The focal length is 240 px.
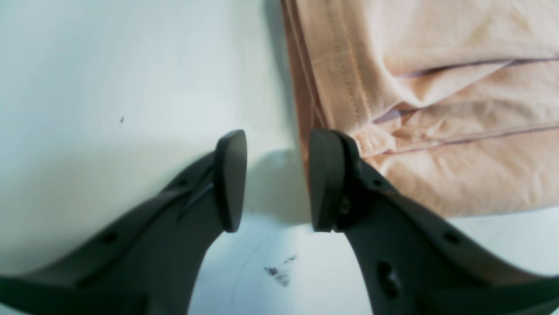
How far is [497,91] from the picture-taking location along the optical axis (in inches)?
5.56

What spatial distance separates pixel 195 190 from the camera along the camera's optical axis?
78 mm

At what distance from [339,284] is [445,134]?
4.31 inches

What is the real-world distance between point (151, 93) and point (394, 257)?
0.514 feet

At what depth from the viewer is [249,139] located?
14.6 cm

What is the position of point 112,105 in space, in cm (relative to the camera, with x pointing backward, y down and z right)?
(-14.9, -3.4, -10.8)

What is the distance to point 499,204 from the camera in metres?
0.136

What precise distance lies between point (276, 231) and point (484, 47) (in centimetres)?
16.7

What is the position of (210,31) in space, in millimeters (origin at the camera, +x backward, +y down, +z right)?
(-149, -81, -46)

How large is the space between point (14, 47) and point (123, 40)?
76 mm

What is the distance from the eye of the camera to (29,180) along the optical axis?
0.490 feet

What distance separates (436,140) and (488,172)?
0.111 feet

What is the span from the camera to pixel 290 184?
5.65 inches

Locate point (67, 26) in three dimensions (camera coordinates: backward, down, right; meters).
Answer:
(-0.152, -0.087, -0.142)

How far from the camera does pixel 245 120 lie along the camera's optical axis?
0.146 metres

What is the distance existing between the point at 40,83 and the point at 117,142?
65mm

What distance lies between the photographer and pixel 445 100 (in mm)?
142

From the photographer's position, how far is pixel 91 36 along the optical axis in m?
0.151
